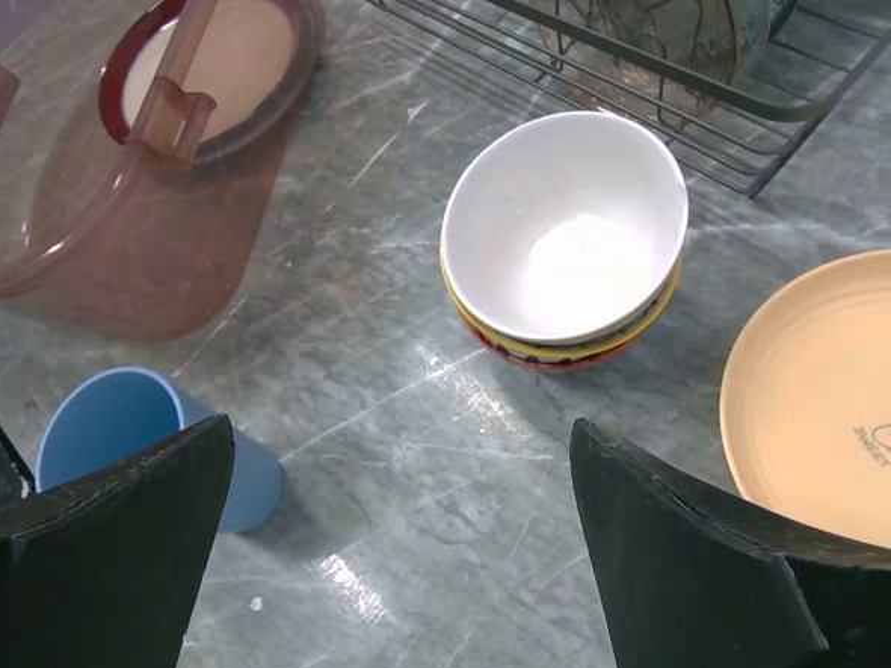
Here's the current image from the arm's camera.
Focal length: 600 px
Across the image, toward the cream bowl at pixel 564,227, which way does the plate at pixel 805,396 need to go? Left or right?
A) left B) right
A)
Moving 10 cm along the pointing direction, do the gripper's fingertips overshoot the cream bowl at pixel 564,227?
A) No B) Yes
A)
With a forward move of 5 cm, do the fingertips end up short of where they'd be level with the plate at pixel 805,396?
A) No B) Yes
B)
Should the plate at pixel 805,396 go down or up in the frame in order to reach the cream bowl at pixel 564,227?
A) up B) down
A)
